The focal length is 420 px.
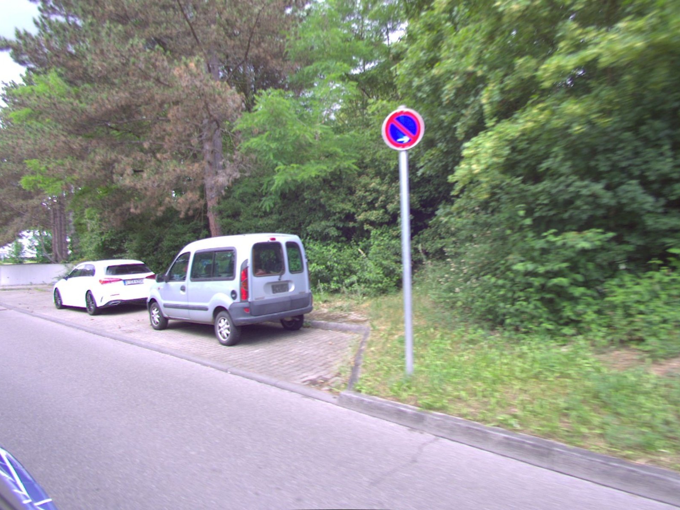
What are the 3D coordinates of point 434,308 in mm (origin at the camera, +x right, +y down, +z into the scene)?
(1700, 934, 7611)

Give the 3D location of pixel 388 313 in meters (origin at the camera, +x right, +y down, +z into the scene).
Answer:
(0.92, 1.08, 8.04)

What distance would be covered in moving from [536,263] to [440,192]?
635cm

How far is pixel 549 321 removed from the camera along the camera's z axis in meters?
4.81

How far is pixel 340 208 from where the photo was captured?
1073cm

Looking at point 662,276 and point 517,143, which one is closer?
point 662,276

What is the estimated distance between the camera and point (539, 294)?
5.00 m

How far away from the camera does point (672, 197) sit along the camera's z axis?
415 cm

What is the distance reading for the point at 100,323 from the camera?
408 inches

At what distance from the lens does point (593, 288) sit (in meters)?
4.75

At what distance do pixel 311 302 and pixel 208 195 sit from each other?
9.92 metres

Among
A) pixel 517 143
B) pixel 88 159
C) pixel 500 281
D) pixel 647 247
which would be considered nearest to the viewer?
pixel 647 247

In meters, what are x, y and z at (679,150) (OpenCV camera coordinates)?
(3.30, -0.99, 4.08)

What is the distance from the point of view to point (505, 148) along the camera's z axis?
4.86m

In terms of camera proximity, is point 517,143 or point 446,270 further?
point 446,270

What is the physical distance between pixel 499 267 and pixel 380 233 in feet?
14.0

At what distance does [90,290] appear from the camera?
11.2 meters

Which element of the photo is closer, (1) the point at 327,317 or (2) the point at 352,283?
(1) the point at 327,317

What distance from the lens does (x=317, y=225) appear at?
11.4 meters

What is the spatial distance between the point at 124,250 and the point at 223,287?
17.5m

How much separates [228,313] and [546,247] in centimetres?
482

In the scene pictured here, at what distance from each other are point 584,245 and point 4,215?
89.8 feet

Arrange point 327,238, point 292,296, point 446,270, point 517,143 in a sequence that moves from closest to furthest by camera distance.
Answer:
1. point 517,143
2. point 292,296
3. point 446,270
4. point 327,238
